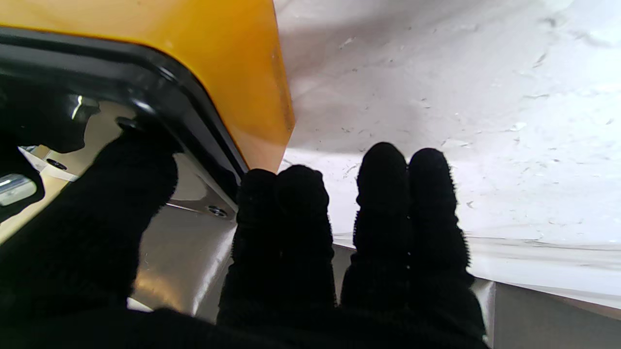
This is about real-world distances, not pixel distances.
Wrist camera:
* **distance from the point at (558,148) to the point at (454,107):** 0.057 m
* **3D distance between the point at (551,247) and the point at (590,126):** 0.155 m
* **deeper object, the point at (454,107) vs the point at (551,247):** The point at (551,247)
* **the point at (590,126) camera range:** 0.116 m
